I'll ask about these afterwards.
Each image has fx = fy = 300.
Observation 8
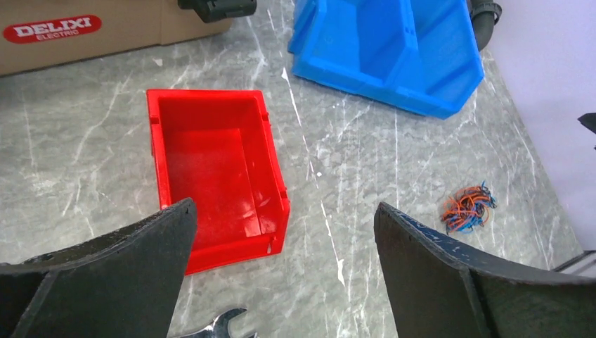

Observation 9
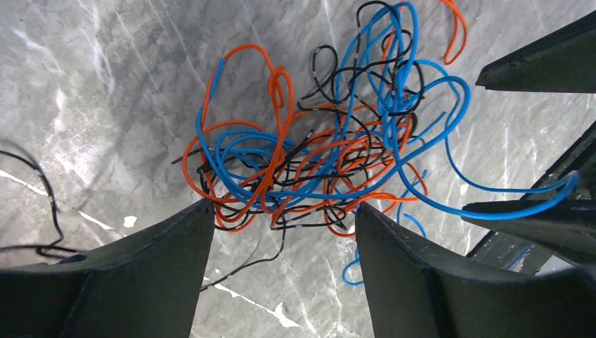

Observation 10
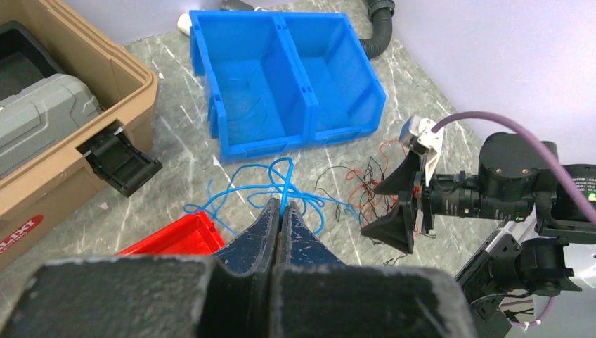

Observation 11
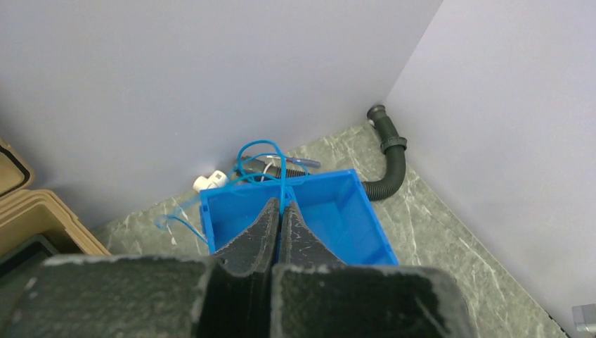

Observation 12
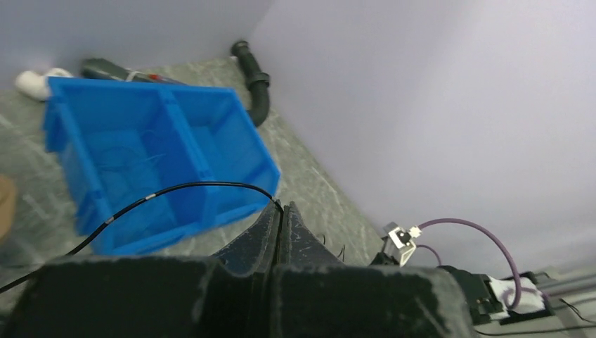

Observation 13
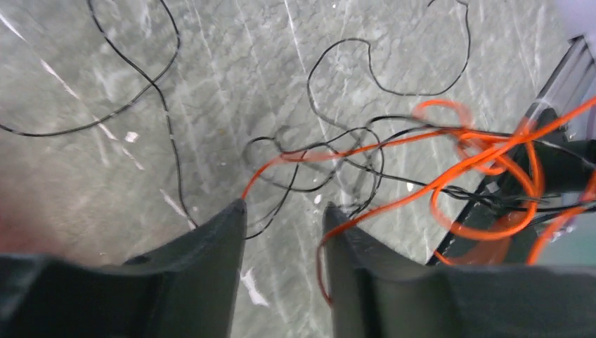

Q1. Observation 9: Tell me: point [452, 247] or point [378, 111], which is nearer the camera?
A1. Point [378, 111].

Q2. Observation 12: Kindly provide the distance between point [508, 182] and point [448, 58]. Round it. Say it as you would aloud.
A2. Thirty-three centimetres.

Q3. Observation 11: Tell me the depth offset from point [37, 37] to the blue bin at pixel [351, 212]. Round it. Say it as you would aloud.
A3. Thirty-three centimetres.

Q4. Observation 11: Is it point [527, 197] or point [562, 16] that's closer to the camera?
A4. Point [562, 16].

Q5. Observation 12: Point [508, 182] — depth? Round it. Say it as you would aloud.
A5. Seventy-two centimetres.

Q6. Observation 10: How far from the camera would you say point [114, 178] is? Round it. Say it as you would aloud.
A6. Thirty-three centimetres.

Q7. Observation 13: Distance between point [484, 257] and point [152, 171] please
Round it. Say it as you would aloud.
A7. Thirty-five centimetres.

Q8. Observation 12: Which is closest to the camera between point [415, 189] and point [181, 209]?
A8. Point [181, 209].

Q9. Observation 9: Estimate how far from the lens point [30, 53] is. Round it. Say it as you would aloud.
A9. Twelve centimetres.

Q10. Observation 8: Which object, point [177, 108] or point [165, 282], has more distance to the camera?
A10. Point [177, 108].

